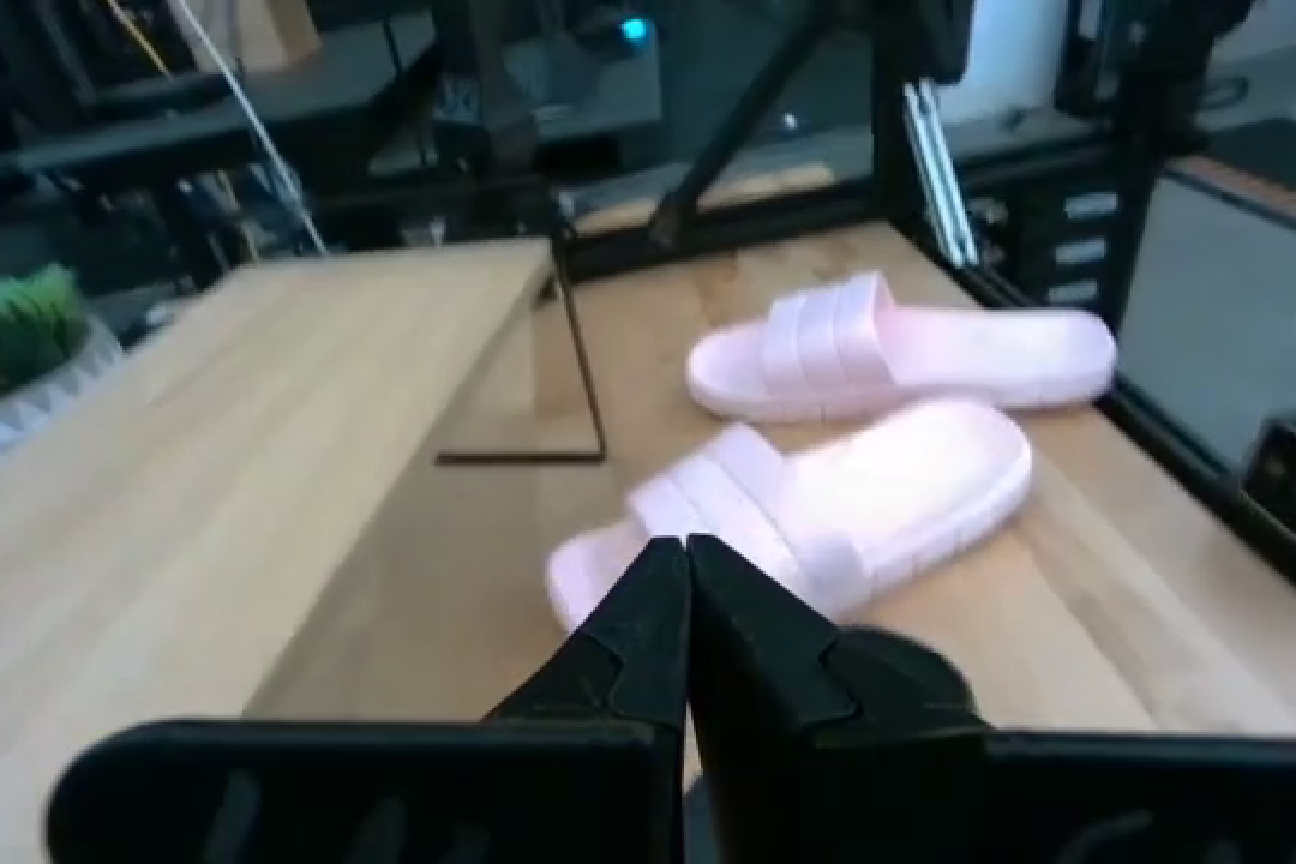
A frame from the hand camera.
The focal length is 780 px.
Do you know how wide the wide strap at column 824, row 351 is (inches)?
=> I'd put it at 2.7 inches.
